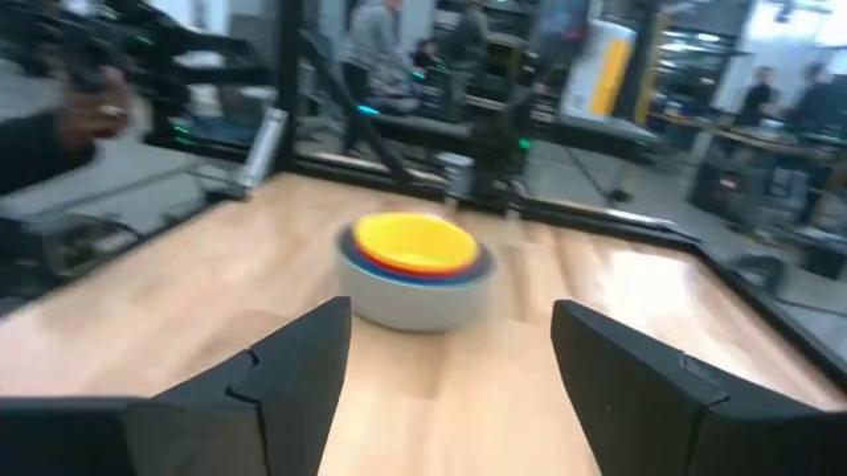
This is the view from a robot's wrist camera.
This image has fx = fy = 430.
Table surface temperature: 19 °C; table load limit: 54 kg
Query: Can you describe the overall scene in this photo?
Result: A stack of nested bowls sits on a light wooden table with a dark frame around its edge, seen between two dark gripper fingers. Behind it is a blurry workshop-like room with equipment and several people, and a hand is visible at the left.
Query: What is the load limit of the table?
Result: 54 kg
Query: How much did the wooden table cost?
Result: The photo doesn't show what the table cost.
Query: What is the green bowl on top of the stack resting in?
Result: The top bowl is yellow, not green; it rests in a red one.
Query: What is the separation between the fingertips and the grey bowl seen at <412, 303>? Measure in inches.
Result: About 10.1 in
